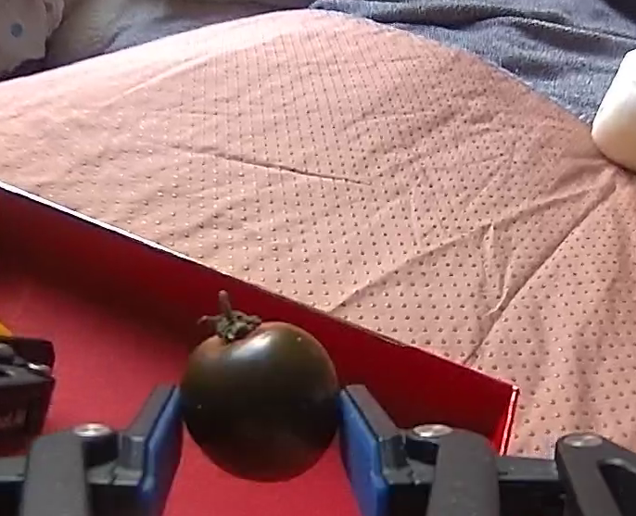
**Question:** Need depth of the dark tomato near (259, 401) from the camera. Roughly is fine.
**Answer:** 5 inches.

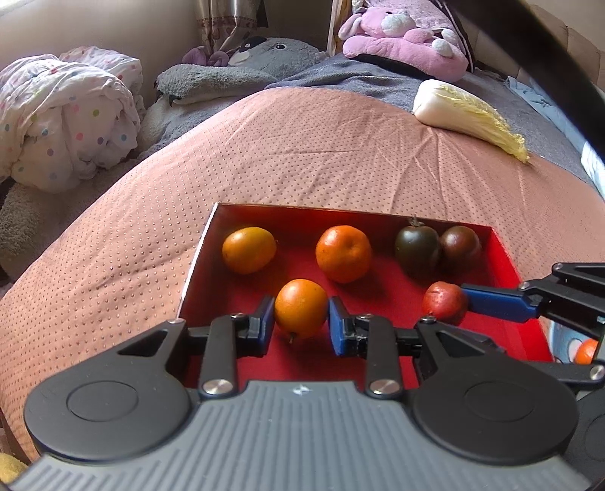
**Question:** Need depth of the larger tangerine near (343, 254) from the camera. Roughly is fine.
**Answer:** 7 inches.

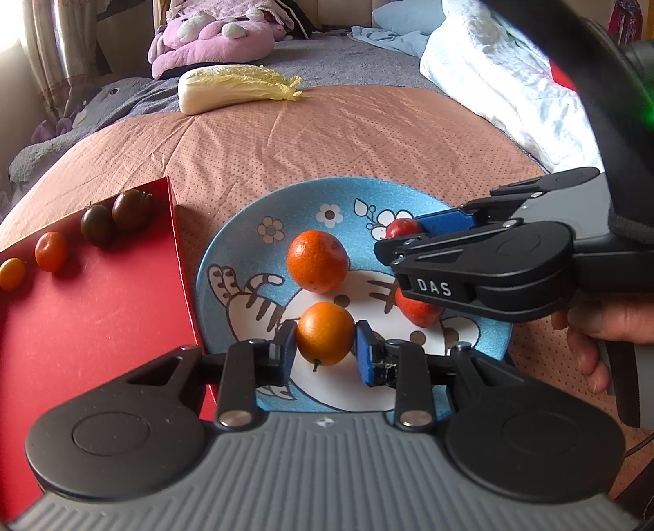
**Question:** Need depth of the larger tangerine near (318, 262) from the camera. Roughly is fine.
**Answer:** 7 inches.

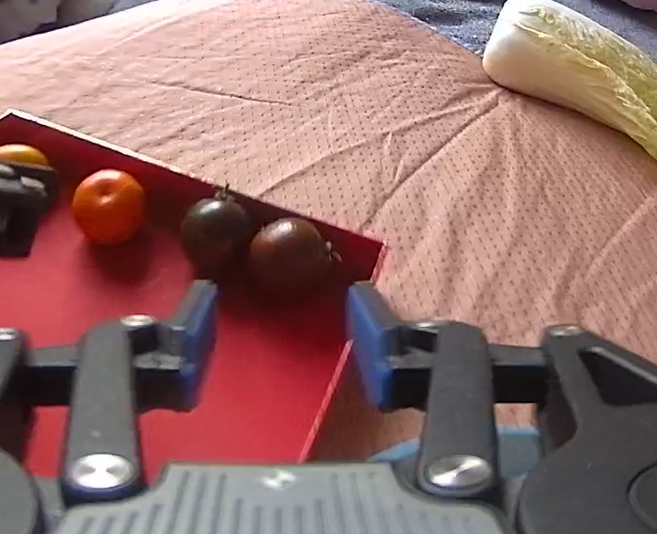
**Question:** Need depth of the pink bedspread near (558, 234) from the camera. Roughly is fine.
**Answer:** 14 inches.

